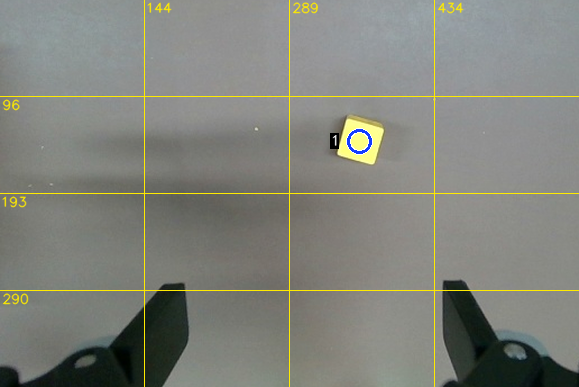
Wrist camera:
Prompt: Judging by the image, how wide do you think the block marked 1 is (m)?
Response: 0.053m

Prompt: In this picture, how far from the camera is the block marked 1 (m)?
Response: 0.560m

